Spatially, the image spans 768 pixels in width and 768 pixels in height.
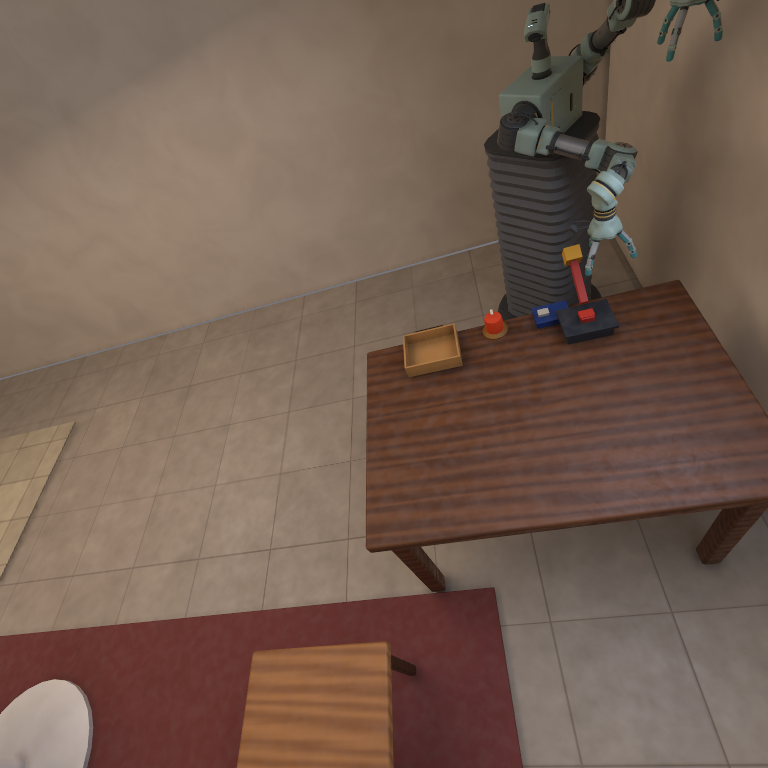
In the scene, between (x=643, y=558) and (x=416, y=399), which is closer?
(x=416, y=399)

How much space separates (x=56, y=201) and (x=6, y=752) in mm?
3142

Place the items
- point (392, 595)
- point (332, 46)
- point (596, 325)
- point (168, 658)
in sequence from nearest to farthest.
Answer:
point (596, 325) < point (392, 595) < point (168, 658) < point (332, 46)

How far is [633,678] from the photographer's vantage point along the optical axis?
5.443 ft

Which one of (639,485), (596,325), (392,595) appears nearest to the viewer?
(639,485)

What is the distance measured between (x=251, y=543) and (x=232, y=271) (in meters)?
2.08

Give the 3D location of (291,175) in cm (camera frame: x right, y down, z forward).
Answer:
(-59.9, -135.0, 293.2)

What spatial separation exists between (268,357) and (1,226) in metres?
2.05

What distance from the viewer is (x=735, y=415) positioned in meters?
1.34

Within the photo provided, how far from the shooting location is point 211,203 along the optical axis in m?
3.07

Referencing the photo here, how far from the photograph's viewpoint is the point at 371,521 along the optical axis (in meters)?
1.51

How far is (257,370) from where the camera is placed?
10.951ft

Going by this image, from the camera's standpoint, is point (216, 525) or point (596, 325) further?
point (216, 525)

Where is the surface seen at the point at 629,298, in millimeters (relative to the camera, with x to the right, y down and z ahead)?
(929, -324, 1714)

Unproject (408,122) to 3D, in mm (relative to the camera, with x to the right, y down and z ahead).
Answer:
(146, -1555, 2692)

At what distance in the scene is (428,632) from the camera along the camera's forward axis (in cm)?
194.6

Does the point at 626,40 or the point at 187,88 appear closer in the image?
the point at 626,40

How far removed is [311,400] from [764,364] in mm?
2302

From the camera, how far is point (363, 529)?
233.7 cm

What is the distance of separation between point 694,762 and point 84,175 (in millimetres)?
4167

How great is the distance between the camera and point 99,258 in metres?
3.41

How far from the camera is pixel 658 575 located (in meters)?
1.82

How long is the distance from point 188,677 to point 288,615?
0.55 metres
